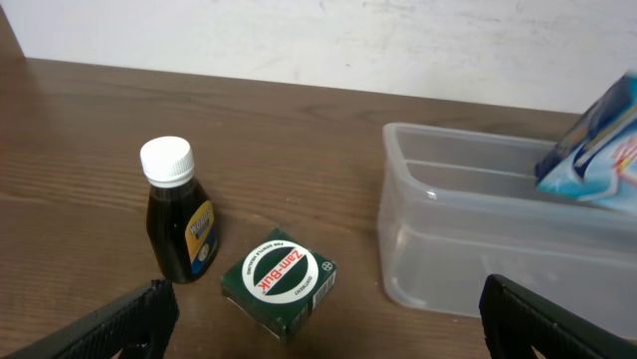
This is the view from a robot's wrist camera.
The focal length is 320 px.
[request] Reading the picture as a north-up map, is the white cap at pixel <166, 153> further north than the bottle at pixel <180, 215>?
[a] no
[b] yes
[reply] [b]
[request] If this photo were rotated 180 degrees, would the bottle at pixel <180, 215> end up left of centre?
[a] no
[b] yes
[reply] [a]
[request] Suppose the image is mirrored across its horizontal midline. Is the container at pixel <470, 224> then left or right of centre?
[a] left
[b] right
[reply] [b]
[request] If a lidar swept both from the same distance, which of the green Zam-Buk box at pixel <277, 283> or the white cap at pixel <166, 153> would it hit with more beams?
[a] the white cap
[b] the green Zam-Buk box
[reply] [b]
